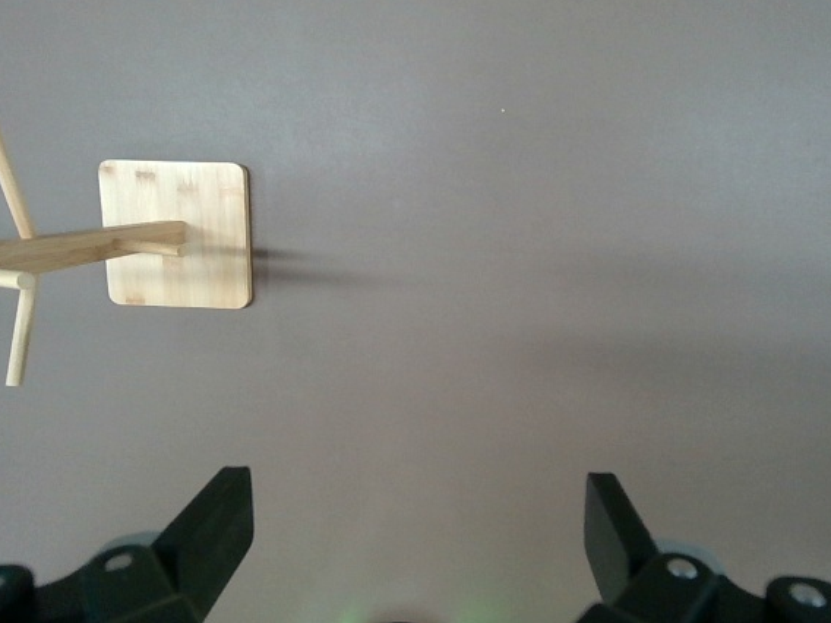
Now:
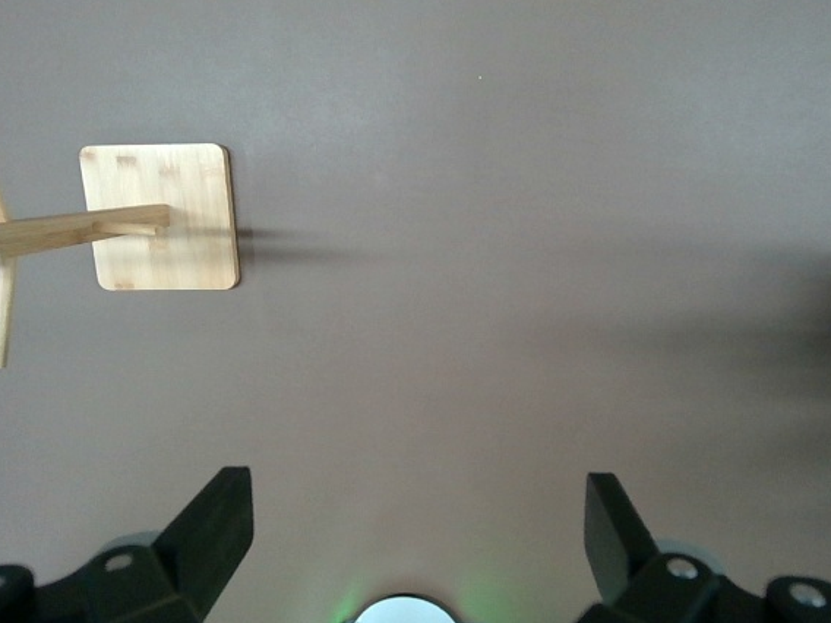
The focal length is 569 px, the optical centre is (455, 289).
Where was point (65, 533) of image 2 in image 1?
[57, 548]
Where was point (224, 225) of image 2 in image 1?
[240, 245]
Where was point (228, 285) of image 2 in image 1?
[241, 305]
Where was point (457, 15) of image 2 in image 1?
[482, 48]
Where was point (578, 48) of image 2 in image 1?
[600, 86]
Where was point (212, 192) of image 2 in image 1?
[230, 211]
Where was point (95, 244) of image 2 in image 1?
[110, 260]
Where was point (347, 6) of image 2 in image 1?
[374, 34]
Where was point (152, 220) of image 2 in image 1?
[170, 238]
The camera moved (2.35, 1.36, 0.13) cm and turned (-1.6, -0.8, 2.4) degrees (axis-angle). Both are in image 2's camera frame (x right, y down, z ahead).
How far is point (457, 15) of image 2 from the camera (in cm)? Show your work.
Match in image 1: (482, 48)
Lens distortion: small
Corrected for the turn = (482, 48) rotated by (1.6, 0.8, -2.4) degrees = (480, 28)
Disparity in x = 480 - 457 = 23 px
Pixels from centre = 480 - 455 = 25 px
Depth = (focal length · move right - pixels from centre · move ahead) / disparity = (569 · 2.35 - 25 · 0.13) / 23 = (1337.15 - 3.25) / 23 = 1333.9 / 23 = 58.0 cm
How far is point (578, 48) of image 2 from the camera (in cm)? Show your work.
Match in image 1: (600, 86)
Lens distortion: small
Corrected for the turn = (600, 86) rotated by (1.6, 0.8, -2.4) degrees = (601, 61)
Disparity in x = 601 - 578 = 23 px
Pixels from centre = 601 - 455 = 146 px
Depth = (focal length · move right - pixels from centre · move ahead) / disparity = (569 · 2.35 - 146 · 0.13) / 23 = (1337.15 - 18.98) / 23 = 1318.17 / 23 = 57.3 cm
